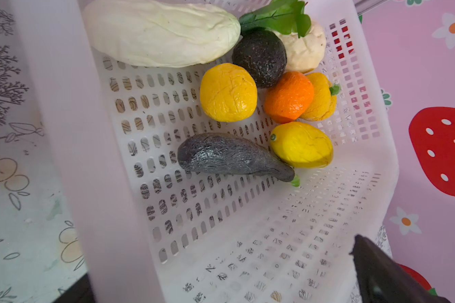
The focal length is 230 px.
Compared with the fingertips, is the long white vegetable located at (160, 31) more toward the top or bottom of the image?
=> Top.
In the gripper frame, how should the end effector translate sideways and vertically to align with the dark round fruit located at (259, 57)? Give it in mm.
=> Right: 15 millimeters and up: 35 millimeters.
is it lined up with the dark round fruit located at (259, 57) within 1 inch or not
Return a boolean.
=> False
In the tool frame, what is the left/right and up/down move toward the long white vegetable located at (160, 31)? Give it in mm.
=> Left: 60 millimeters and up: 67 millimeters.
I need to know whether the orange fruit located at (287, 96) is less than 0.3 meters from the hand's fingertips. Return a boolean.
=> True
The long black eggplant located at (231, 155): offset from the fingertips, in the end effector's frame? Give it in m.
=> Left: 0.012 meters, down: 0.025 meters and forward: 0.098 meters.
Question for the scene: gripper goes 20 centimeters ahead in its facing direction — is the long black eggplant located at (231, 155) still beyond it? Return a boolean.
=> False
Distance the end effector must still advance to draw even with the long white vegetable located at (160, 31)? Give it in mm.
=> 113 millimeters.
